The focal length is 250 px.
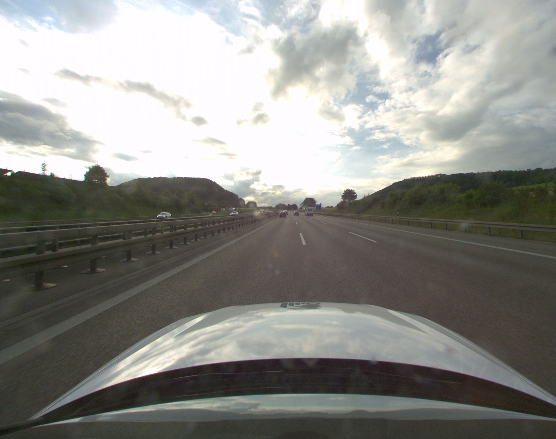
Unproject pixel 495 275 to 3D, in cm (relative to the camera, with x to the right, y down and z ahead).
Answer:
(484, 123, 515)

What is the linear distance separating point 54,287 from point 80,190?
47.6 metres

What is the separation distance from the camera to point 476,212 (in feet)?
68.3

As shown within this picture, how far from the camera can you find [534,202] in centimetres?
1721

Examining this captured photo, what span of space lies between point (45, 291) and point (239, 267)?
378 centimetres

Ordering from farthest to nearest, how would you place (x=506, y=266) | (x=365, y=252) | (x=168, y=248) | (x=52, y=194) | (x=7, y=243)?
1. (x=52, y=194)
2. (x=168, y=248)
3. (x=365, y=252)
4. (x=506, y=266)
5. (x=7, y=243)

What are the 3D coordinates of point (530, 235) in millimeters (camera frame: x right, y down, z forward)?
(12721, 821, 11399)

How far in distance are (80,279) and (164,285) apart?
2145 millimetres

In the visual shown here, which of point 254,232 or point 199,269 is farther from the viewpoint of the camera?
point 254,232

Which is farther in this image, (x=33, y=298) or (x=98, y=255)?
(x=98, y=255)

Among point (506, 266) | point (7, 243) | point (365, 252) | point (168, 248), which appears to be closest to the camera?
point (7, 243)

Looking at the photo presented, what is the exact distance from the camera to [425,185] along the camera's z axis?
34.8 m

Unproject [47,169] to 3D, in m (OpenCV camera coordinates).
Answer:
(-35.12, -7.65, 40.46)

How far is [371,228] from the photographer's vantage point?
19.3 m

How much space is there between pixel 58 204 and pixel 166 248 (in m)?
39.5

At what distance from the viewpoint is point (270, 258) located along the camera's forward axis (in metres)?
7.91

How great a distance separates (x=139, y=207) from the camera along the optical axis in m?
63.2

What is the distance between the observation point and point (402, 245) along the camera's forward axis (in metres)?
9.78

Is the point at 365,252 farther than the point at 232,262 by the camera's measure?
Yes

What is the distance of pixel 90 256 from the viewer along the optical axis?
242 inches

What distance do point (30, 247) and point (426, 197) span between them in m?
36.3

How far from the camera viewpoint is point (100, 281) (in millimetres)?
5831

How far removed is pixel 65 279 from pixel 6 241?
5.34ft
